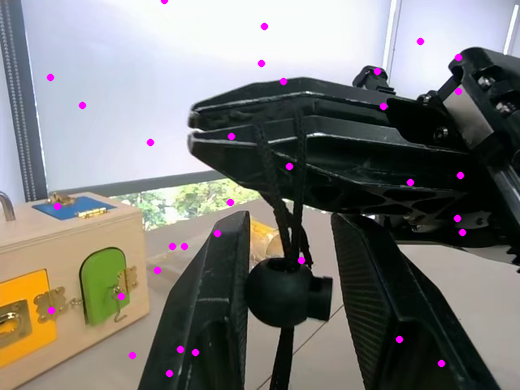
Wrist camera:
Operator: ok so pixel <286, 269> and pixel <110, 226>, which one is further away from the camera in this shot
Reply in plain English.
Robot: I think pixel <110, 226>.
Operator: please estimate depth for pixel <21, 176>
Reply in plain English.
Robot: The depth is 23.7 in.
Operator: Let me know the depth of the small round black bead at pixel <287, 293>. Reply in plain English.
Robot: Its depth is about 3.2 in.
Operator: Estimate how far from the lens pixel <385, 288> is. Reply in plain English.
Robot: Pixel <385, 288> sits about 2.5 in away.
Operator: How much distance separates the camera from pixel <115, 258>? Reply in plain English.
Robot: Its depth is about 12.8 in.
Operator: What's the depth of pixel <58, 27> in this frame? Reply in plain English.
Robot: Depth: 22.8 in.
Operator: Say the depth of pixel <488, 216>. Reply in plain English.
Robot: That's 3.8 in.
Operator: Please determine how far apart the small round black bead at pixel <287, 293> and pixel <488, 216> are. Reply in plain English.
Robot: Roughly 2.6 in in a straight line.
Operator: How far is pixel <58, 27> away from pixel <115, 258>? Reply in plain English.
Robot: About 19.8 in, straight-line.
